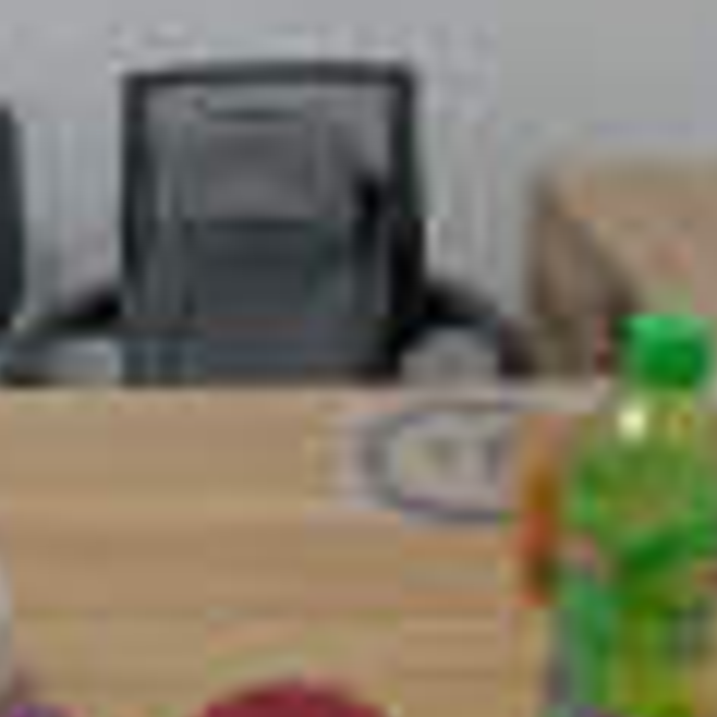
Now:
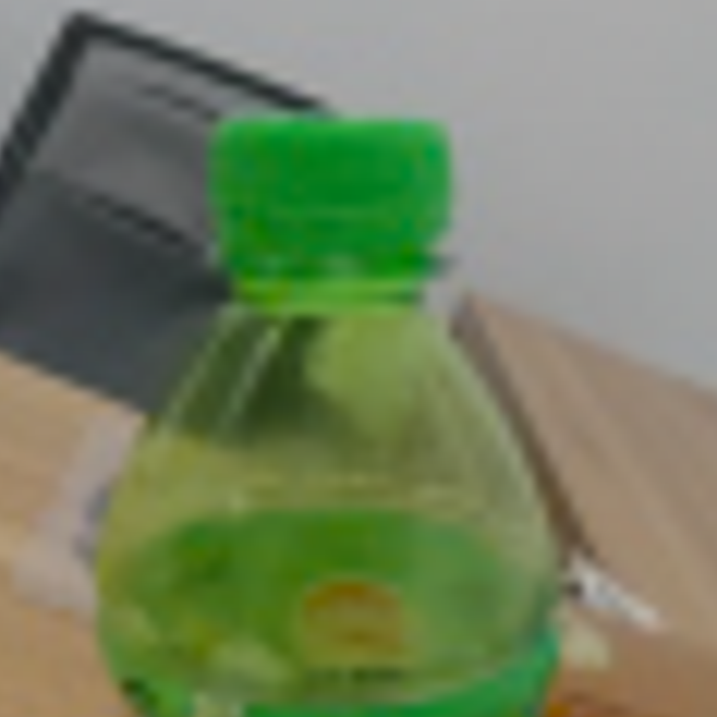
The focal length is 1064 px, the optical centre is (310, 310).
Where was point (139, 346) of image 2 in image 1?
[301, 317]
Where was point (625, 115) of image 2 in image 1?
out of view
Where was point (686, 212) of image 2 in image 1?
[687, 18]
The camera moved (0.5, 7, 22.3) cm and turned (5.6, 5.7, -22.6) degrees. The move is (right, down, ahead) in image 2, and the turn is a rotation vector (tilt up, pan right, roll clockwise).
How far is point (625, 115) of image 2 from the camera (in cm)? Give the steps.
In image 1: out of view, so can't triangulate
Estimated depth ≈ 155.2 cm
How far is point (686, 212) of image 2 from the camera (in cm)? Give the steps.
In image 1: (687, 18)
Lens distortion: too large to triangulate
Estimated depth ≈ 158.4 cm
